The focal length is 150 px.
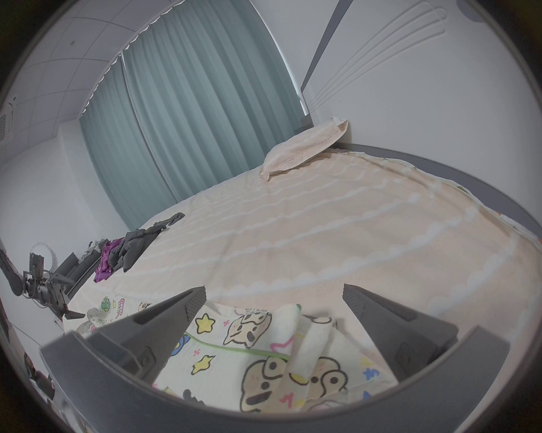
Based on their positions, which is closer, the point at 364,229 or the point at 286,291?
the point at 286,291

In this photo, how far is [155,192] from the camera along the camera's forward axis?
65.52 inches

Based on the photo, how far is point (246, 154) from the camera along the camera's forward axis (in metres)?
1.432

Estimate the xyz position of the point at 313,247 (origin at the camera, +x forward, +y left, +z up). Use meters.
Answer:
(0.191, -0.058, -0.041)

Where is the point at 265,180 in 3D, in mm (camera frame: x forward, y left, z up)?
(573, 18, 143)

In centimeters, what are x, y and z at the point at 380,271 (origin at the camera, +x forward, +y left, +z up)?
(12.2, -11.2, -5.5)

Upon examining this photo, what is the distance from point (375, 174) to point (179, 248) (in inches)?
20.72

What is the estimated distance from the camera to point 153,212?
182.5 cm

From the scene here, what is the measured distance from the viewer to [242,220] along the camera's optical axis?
34.8 cm

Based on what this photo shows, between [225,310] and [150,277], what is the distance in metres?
0.276

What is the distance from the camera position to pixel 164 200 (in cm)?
172.2

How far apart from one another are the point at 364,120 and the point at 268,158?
40.9 centimetres

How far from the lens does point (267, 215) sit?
320mm

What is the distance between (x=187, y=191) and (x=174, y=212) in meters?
0.894

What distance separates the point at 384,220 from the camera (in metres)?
0.171

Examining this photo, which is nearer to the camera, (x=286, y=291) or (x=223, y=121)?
(x=286, y=291)

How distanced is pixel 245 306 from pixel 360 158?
1.603 feet

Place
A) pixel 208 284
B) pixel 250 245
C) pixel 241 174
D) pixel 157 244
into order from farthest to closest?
pixel 241 174, pixel 157 244, pixel 250 245, pixel 208 284

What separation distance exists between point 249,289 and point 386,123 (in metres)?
0.463

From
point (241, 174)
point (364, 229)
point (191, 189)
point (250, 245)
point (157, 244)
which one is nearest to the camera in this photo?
point (364, 229)

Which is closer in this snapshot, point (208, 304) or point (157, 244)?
point (208, 304)

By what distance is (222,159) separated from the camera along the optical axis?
4.792ft

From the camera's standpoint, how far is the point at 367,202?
22.0 cm
